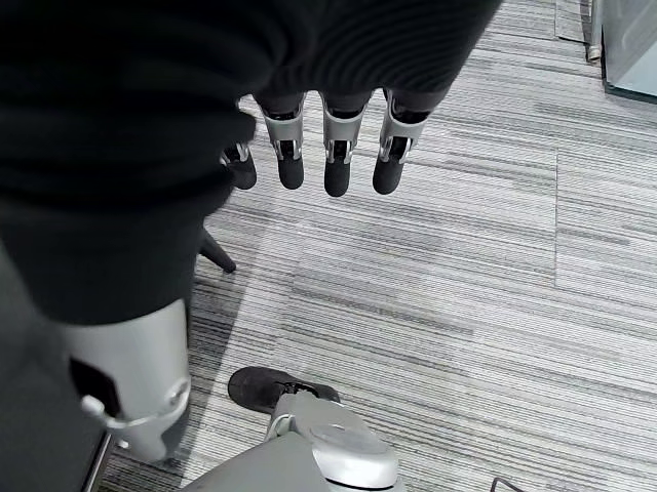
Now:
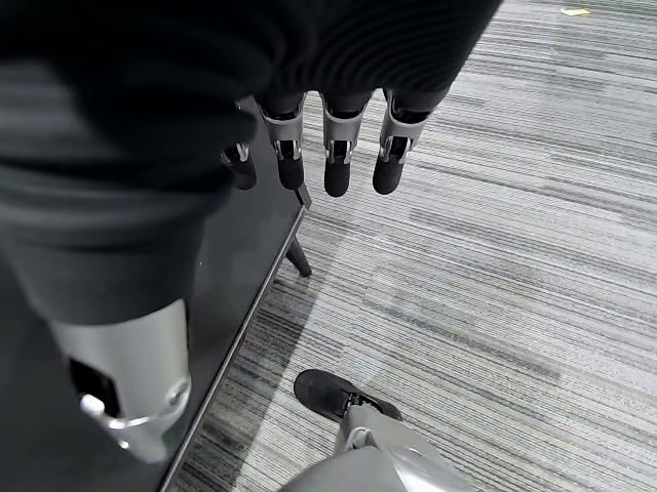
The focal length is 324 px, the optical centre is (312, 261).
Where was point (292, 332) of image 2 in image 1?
[221, 333]
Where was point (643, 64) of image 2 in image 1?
[523, 41]
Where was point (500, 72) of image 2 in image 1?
hidden
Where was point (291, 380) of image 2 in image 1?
[224, 383]
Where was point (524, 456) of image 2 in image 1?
[450, 411]
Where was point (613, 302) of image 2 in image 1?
[511, 260]
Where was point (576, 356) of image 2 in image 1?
[485, 312]
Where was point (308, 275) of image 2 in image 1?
[232, 271]
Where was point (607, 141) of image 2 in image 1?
[497, 115]
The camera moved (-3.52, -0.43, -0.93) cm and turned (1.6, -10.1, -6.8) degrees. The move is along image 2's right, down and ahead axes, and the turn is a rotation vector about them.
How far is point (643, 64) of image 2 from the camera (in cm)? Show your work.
In image 1: (523, 41)
Lens distortion: small
With the camera's turn undone = (523, 41) rotated by (-1.6, 10.1, 6.8) degrees = (640, 55)
Parallax in y = 55 − 64 = -9 px, too small to triangulate
Estimated depth ≈ 69.7 cm
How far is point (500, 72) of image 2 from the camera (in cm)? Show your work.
In image 1: hidden, so can't triangulate
Estimated depth ≈ 75.3 cm
